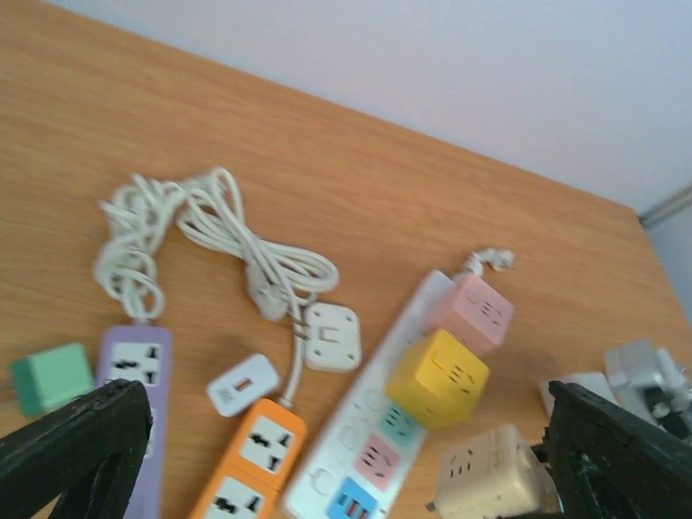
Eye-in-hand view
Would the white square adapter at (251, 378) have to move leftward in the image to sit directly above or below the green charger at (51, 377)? yes
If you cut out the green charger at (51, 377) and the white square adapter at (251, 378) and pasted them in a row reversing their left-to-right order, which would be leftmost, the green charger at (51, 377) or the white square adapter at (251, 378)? the white square adapter
